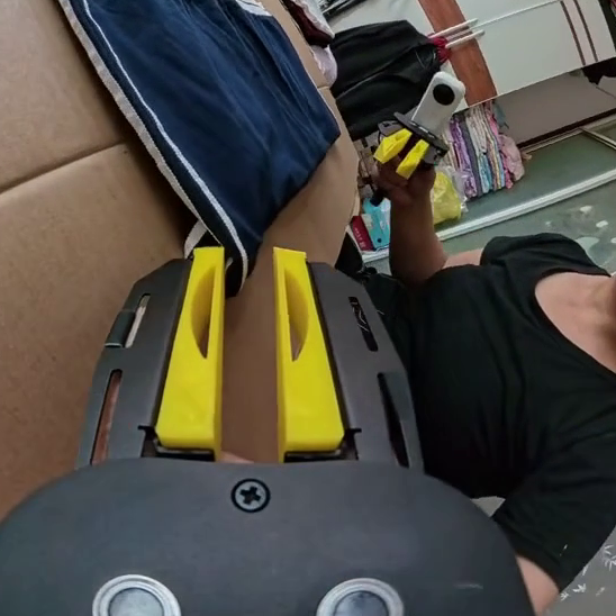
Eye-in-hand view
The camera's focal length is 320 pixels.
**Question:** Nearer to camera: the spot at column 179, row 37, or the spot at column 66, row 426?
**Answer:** The spot at column 66, row 426.

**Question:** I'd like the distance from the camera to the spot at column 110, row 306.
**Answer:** About 15.9 centimetres.

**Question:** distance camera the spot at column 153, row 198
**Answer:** About 19.8 centimetres.

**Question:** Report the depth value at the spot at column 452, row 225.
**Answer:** About 238.6 centimetres.

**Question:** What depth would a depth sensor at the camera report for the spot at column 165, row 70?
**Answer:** About 18.3 centimetres.

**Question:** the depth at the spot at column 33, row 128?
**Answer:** About 11.5 centimetres.

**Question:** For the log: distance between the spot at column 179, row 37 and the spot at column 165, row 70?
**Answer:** About 4.2 centimetres.

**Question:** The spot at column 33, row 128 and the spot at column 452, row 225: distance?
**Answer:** About 268.5 centimetres.

